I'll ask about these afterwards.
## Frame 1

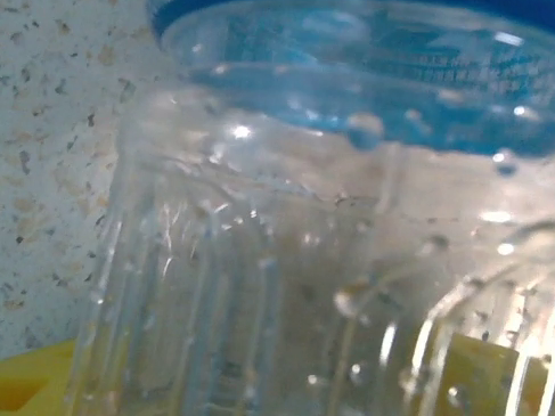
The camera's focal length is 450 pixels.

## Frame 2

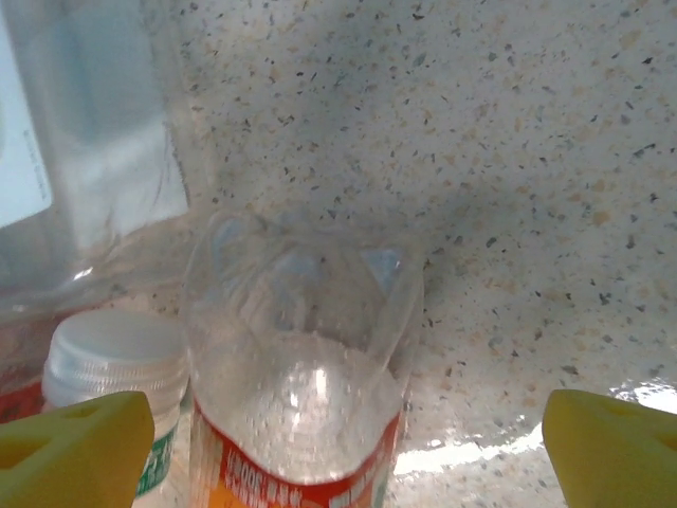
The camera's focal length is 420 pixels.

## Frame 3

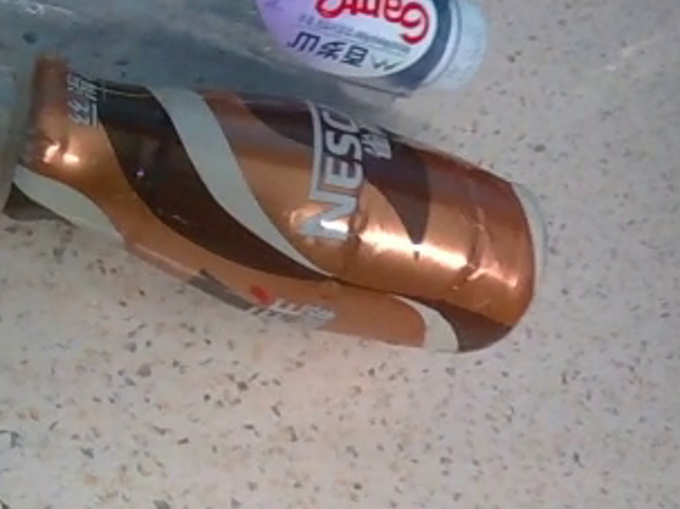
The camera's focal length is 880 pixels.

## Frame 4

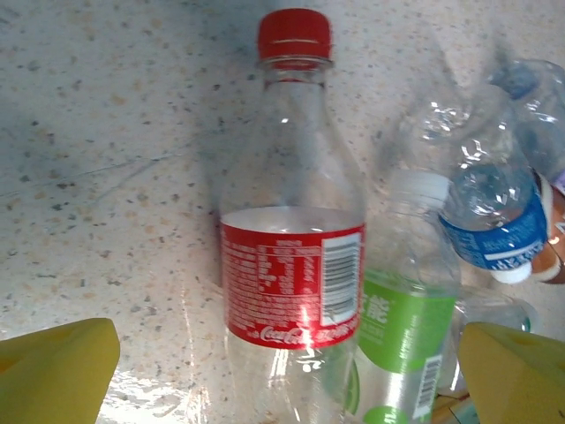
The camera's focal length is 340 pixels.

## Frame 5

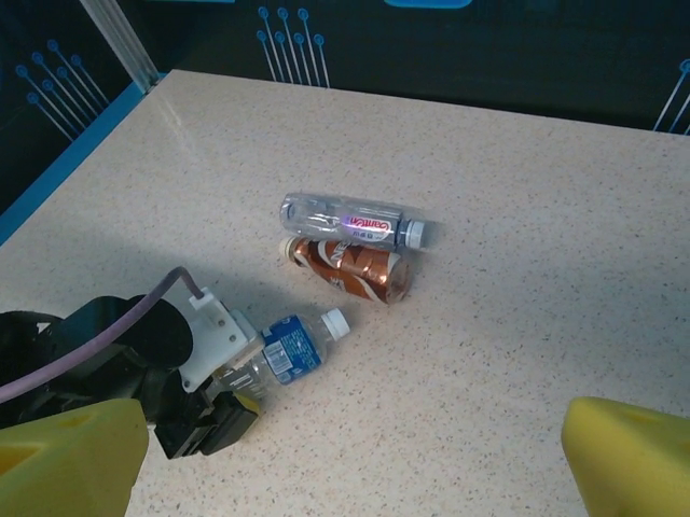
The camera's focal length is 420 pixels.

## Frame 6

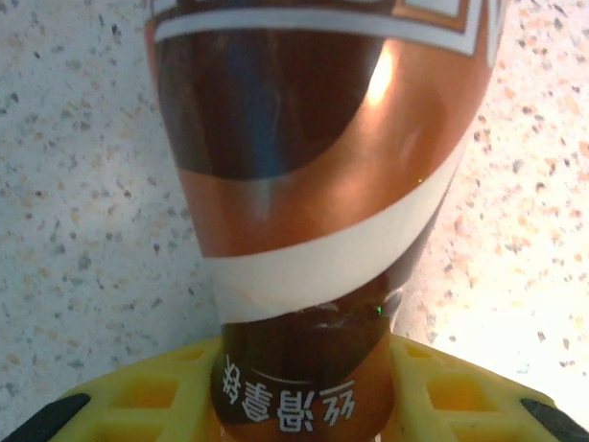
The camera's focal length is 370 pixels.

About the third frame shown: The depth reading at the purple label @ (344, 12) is 24.0 centimetres.
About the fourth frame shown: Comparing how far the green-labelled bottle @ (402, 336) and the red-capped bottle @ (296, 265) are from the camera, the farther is the green-labelled bottle.
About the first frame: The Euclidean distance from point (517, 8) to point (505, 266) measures 5.5 centimetres.
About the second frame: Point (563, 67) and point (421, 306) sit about 7.9 centimetres from each other.
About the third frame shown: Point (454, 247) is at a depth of 22.6 centimetres.
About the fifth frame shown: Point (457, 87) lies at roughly 64.2 centimetres from the camera.
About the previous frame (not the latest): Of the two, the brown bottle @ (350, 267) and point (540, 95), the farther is point (540, 95).
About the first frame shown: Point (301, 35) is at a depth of 9.4 centimetres.
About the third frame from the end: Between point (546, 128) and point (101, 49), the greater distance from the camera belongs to point (546, 128).
